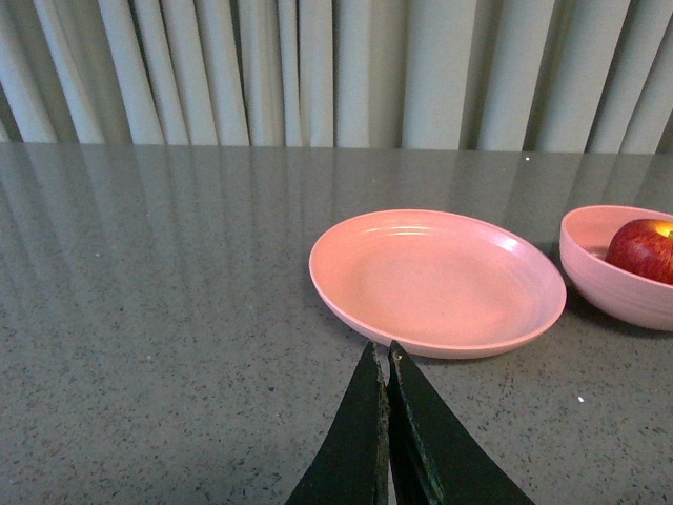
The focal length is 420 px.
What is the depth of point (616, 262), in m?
0.33
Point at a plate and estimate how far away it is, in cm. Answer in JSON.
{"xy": [447, 284], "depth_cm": 35.7}
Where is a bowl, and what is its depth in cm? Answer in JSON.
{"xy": [638, 300], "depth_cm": 28.3}
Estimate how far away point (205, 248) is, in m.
0.42
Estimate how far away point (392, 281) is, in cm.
35.9
